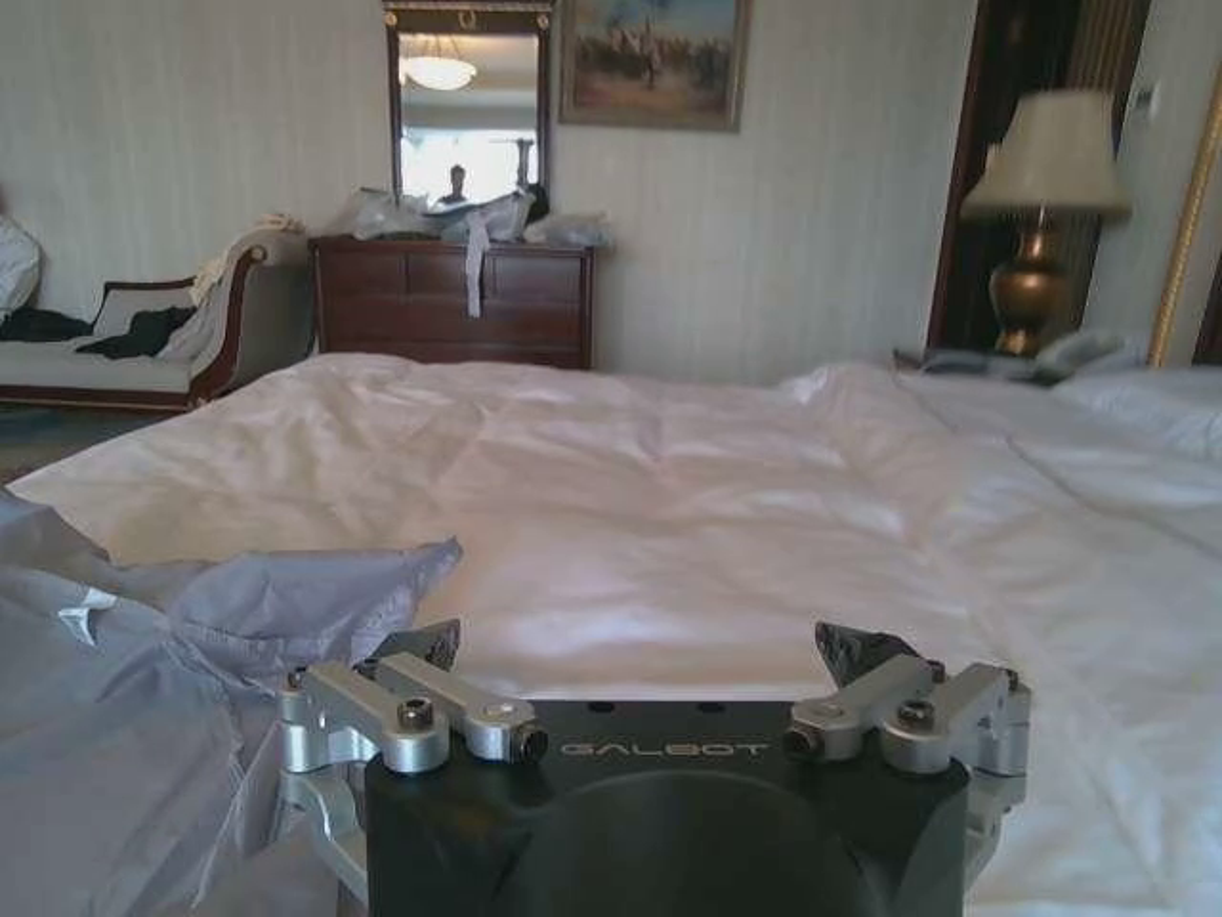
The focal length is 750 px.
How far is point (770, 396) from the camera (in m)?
1.615
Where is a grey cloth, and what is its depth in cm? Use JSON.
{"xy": [138, 736], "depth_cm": 43.2}
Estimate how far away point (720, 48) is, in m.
3.235
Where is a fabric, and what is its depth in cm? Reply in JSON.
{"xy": [659, 533], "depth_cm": 76.8}
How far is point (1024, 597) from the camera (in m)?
0.590
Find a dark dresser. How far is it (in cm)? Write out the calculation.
Location: (392, 297)
Edges: (317, 296), (590, 308)
Size in pixels = sqrt((590 - 317)^2 + (308 - 296)^2) = 273 px
Actual size: about 114.8 cm
Distance from the camera = focal length * actual size / size in pixels = 750 * 114.8 / 273 = 315.4 cm
